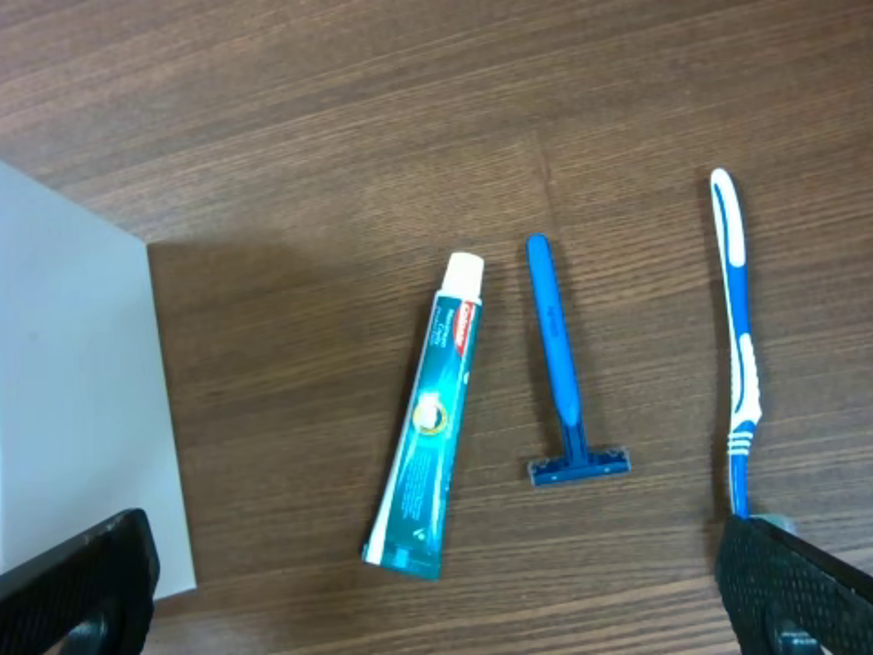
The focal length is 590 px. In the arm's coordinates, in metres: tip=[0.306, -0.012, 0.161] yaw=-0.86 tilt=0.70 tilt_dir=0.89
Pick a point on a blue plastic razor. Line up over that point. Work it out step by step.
Blue plastic razor: pixel (579, 464)
Going straight down, the gripper lands at: (510, 504)
Gap right in the image ≈ 0.030 m
Gap up in the image ≈ 0.016 m
Image right, in the arm's axes = (cos(yaw), sin(yaw)) = (cos(-0.86), sin(-0.86)) = (0.652, -0.758)
Image up, in the arm's axes = (-sin(yaw), cos(yaw)) = (0.758, 0.652)
Move = gap right * image right + gap up * image up = 0.030 * (0.652, -0.758) + 0.016 * (0.758, 0.652) = (0.032, -0.012) m
Goal = tip + move = (0.306, -0.012) + (0.032, -0.012) = (0.338, -0.024) m
Distance to move = sqrt(0.032^2 + (-0.012)^2) = 0.034 m
Lined up before moving (within 0.02 m)? 0.034 >= 0.02, so no
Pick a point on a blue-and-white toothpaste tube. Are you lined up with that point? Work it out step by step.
Blue-and-white toothpaste tube: pixel (406, 539)
Going straight down, the gripper lands at: (510, 504)
Gap right in the image ≈ -0.045 m
Gap up in the image ≈ -0.015 m
Image right, in the arm's axes = (cos(yaw), sin(yaw)) = (cos(-0.86), sin(-0.86)) = (0.652, -0.758)
Image up, in the arm's axes = (-sin(yaw), cos(yaw)) = (0.758, 0.652)
Move = gap right * image right + gap up * image up = -0.045 * (0.652, -0.758) + (-0.015) * (0.758, 0.652) = (-0.041, 0.024) m
Goal = tip + move = (0.306, -0.012) + (-0.041, 0.024) = (0.265, 0.012) m
Distance to move = sqrt((-0.041)^2 + 0.024^2) = 0.048 m
Lined up (within 0.02 m)? 0.048 >= 0.02, so no
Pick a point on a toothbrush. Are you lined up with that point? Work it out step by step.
Toothbrush: pixel (724, 202)
Going straight down, the gripper lands at: (510, 504)
Gap right in the image ≈ 0.101 m
Gap up in the image ≈ 0.132 m
Image right, in the arm's axes = (cos(yaw), sin(yaw)) = (cos(-0.86), sin(-0.86)) = (0.652, -0.758)
Image up, in the arm's axes = (-sin(yaw), cos(yaw)) = (0.758, 0.652)
Move = gap right * image right + gap up * image up = 0.101 * (0.652, -0.758) + 0.132 * (0.758, 0.652) = (0.166, 0.010) m
Goal = tip + move = (0.306, -0.012) + (0.166, 0.010) = (0.472, -0.002) m
Distance to move = sqrt(0.166^2 + 0.010^2) = 0.166 m
Lined up (within 0.02 m)? 0.166 >= 0.02, so no
